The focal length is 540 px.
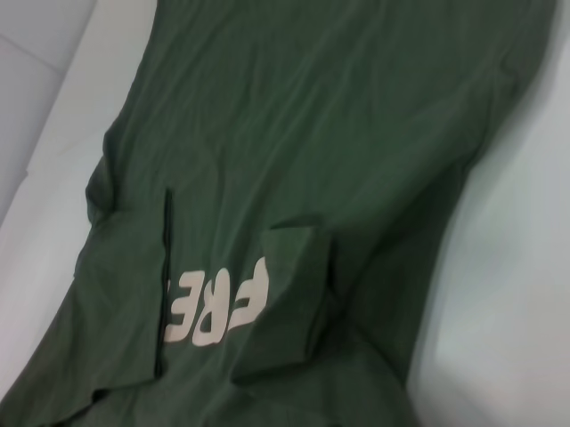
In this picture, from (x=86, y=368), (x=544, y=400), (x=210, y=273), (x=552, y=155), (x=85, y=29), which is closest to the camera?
(x=544, y=400)

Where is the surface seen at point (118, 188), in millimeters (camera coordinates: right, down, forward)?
(-180, -31, 570)

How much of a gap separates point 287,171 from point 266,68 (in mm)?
127

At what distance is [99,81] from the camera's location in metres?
0.838

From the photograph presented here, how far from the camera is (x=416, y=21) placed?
33.7 cm

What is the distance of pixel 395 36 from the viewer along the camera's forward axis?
1.135 feet

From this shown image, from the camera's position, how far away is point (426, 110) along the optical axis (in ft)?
0.969

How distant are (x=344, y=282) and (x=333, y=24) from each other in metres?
0.225

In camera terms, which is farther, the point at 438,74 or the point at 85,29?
the point at 85,29

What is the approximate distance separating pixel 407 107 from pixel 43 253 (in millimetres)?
524

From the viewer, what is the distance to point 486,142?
25.7cm

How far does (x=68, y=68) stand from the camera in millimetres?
1045

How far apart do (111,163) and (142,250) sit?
0.181 meters

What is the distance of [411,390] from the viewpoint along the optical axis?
22.9cm

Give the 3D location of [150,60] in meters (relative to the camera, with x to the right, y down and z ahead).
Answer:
(-0.171, -0.193, 0.667)

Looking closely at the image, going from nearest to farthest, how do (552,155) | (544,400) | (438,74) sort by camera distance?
(544,400), (552,155), (438,74)

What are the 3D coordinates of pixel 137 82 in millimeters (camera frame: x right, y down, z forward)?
(-187, -166, 665)

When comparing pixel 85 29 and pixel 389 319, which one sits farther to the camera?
pixel 85 29

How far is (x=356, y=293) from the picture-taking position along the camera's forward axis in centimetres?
26.8

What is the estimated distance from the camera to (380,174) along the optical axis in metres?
0.294

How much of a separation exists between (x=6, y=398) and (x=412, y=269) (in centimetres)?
42.6

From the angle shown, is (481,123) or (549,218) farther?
(481,123)

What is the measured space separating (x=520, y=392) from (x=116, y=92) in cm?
68.0
